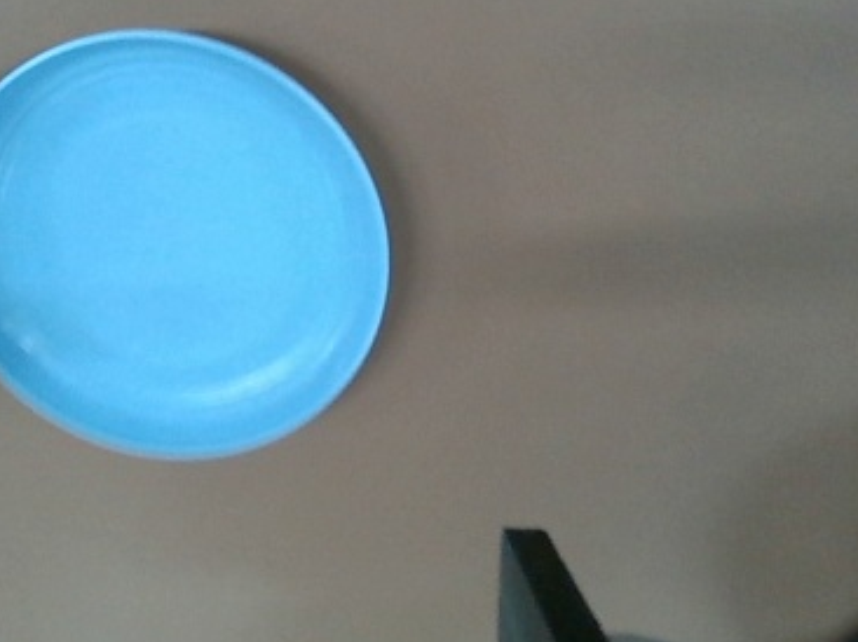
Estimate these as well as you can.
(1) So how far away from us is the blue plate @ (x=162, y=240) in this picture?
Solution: 40.9cm
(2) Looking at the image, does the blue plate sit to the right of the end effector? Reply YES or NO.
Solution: NO
